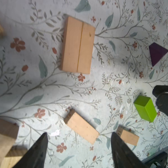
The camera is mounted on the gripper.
Q1. To get the tool pointing straight at the purple block @ (157, 54), which way do I go and by how much in millimeters? Just the number. Use signs: + is right and down.
A1. +209, -41

Q2. How far is the purple block @ (157, 54) beyond where the jaws currently end, along the gripper axis in millimeters? Just the number.
A2. 190

